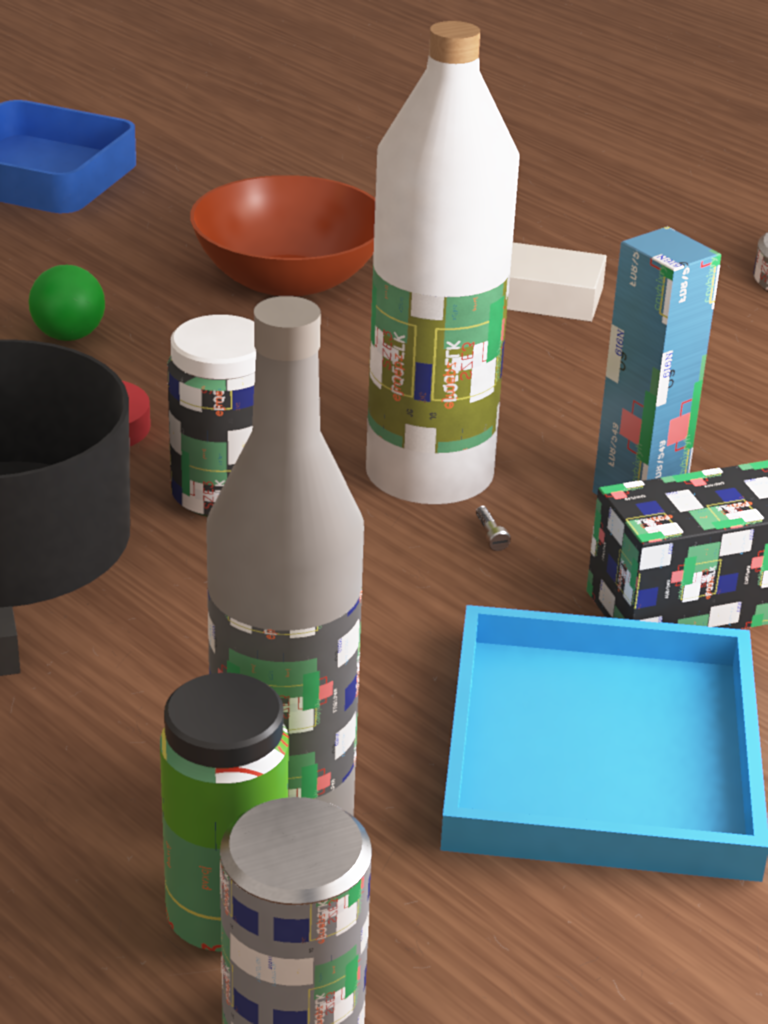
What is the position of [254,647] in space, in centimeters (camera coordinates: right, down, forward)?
(-6.2, 6.5, 92.8)

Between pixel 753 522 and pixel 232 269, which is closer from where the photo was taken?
pixel 753 522

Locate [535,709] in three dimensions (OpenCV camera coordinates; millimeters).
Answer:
(87, 114, 1109)

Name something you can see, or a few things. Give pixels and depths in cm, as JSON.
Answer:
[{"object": "ball", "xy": [66, 302], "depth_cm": 142.1}, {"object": "tray", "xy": [606, 745], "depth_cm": 108.4}]

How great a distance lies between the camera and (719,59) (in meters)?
2.01

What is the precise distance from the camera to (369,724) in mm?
1097

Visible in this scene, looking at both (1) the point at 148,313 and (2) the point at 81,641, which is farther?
(1) the point at 148,313

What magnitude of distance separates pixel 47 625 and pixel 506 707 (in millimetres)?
282

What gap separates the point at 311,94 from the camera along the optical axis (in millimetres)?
1890

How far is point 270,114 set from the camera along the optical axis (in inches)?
72.58

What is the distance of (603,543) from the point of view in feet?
3.85

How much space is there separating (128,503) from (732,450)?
43.1 centimetres

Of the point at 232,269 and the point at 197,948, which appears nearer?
the point at 197,948

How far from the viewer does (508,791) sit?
3.443 ft

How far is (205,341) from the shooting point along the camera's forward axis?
1.22 m

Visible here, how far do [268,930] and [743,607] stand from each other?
17.95 inches

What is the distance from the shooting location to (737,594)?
1166mm

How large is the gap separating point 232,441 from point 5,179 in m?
0.53
